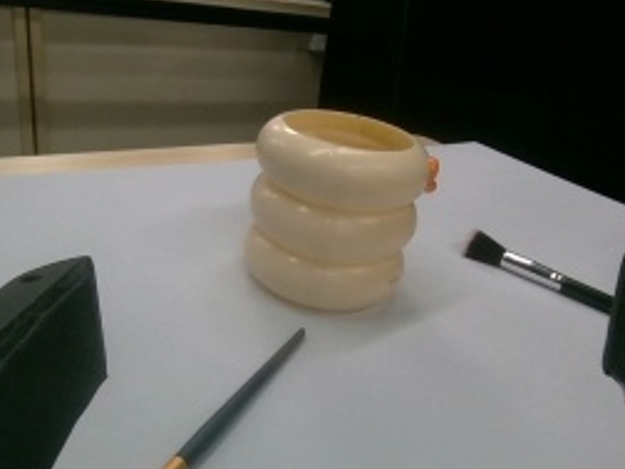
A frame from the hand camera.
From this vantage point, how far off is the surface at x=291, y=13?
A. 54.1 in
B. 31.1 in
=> A. 54.1 in
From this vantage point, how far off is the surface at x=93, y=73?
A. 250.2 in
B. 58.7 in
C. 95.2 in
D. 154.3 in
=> B. 58.7 in
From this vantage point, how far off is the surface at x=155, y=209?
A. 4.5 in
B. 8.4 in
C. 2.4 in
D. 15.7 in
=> D. 15.7 in
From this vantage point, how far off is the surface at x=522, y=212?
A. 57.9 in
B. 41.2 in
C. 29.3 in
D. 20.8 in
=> D. 20.8 in
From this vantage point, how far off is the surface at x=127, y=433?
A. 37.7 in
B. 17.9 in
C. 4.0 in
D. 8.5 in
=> D. 8.5 in
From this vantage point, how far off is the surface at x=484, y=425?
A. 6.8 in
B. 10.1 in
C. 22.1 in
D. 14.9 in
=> B. 10.1 in
